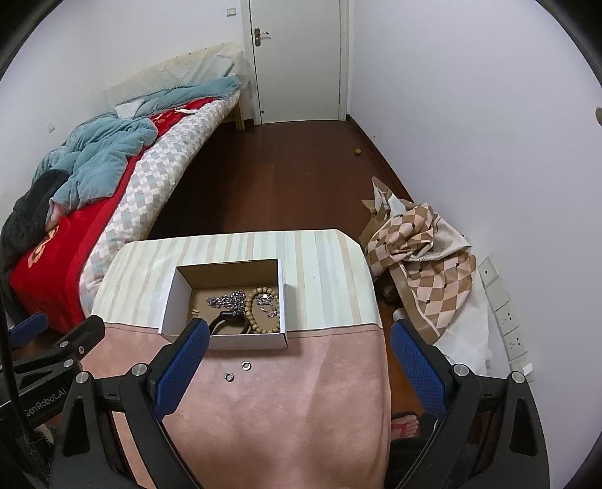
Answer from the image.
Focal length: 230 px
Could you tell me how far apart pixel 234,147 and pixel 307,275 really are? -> Around 67.8 inches.
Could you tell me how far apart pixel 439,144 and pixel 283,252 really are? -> Around 33.2 inches.
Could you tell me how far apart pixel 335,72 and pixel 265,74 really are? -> Around 26.0 inches.
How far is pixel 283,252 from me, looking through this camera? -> About 17.6 inches from the camera.
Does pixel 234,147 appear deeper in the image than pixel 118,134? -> Yes
